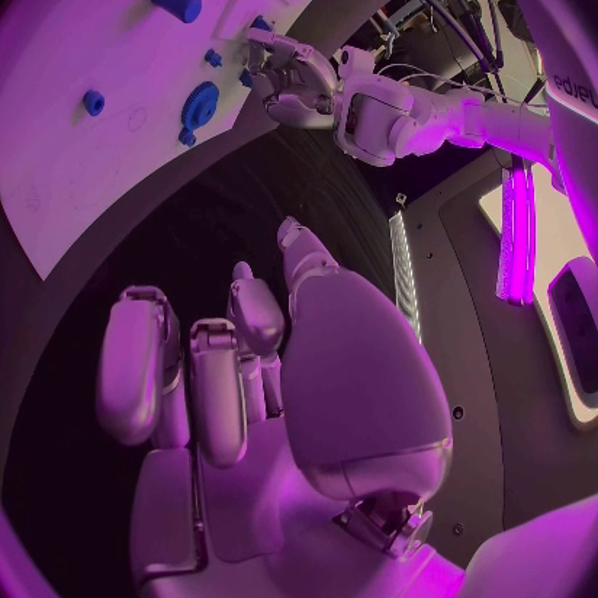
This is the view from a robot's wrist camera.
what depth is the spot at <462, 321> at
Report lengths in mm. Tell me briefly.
The spot at <462, 321> lies at roughly 1237 mm from the camera.
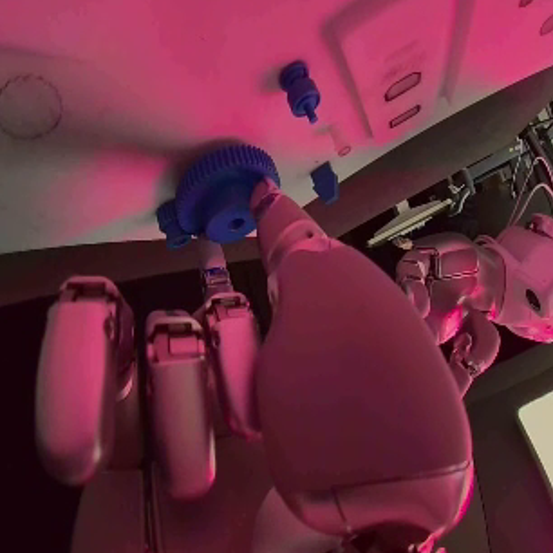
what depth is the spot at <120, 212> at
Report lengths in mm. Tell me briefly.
The spot at <120, 212> lies at roughly 123 mm from the camera.
